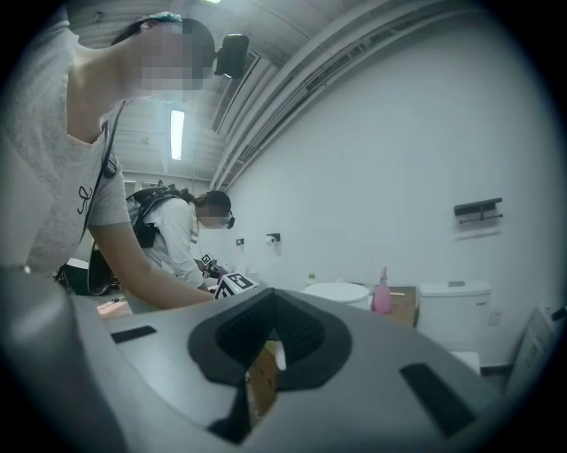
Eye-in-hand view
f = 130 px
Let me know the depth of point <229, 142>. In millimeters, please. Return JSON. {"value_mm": 1722}
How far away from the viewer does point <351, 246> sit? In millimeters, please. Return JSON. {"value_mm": 901}
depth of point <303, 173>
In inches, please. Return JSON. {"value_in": 50}
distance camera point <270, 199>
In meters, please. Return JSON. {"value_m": 1.70}
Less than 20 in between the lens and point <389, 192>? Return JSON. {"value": false}
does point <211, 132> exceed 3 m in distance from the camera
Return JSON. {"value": false}
